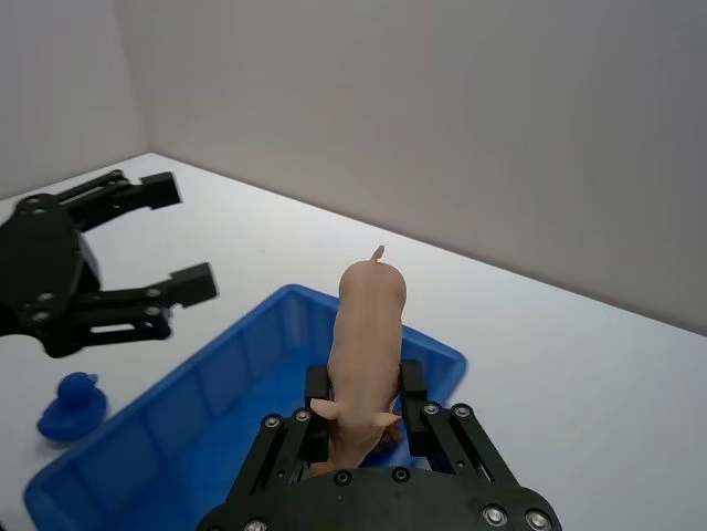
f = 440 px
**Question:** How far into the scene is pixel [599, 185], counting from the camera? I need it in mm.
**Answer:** 438

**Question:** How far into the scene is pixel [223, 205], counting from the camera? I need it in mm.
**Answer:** 686

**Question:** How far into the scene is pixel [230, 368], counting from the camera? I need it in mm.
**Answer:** 355

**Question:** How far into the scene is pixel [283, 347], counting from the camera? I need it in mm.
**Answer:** 412

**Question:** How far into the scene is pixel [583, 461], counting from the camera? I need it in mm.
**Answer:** 331

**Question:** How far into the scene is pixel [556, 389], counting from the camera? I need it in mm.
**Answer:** 387

